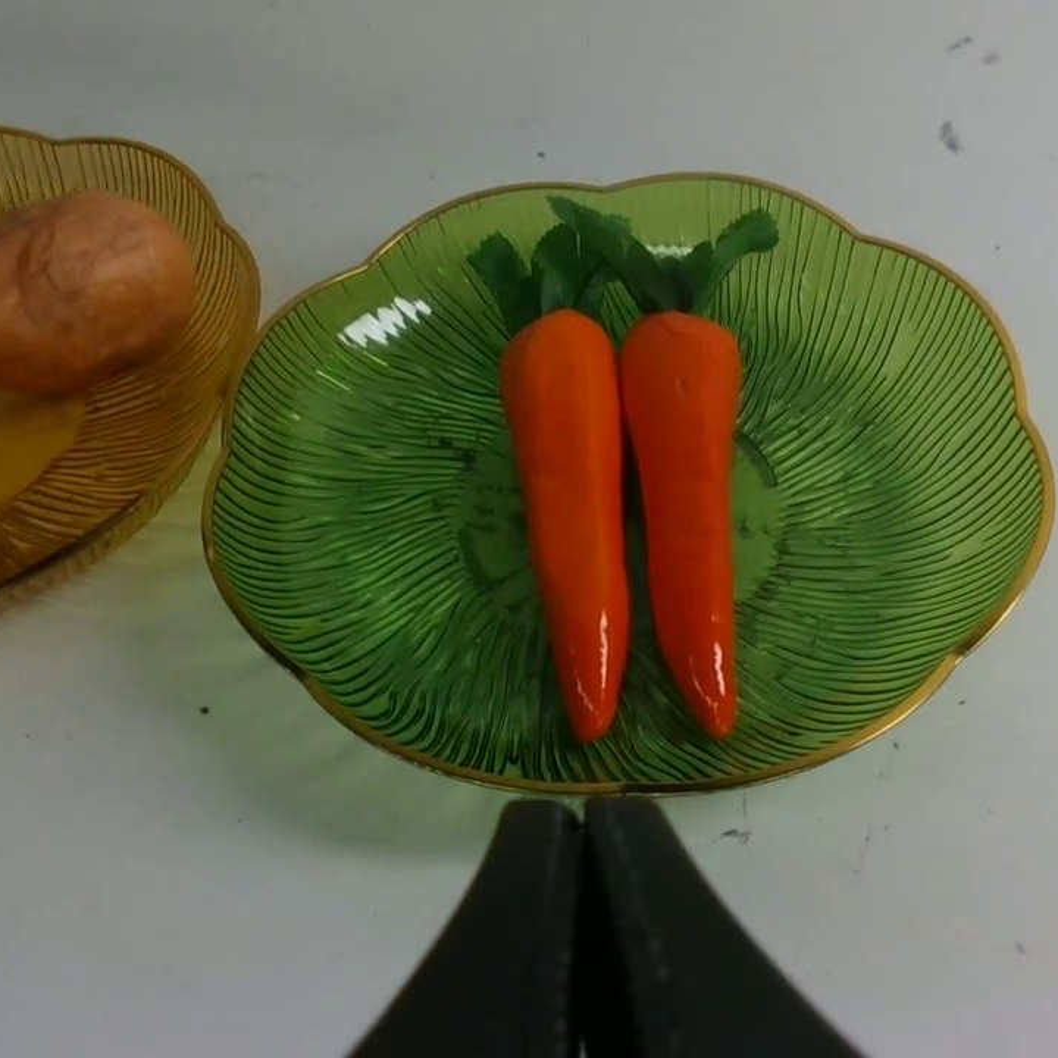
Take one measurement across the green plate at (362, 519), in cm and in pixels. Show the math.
True span: about 24.9 cm
Edge pixels: (205, 518), (1046, 456)
Span in the image = sqrt((1046 - 205)^2 + (518 - 456)^2) = 843 px
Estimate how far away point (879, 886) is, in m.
0.353
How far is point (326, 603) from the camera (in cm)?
41.4
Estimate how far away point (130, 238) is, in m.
0.446
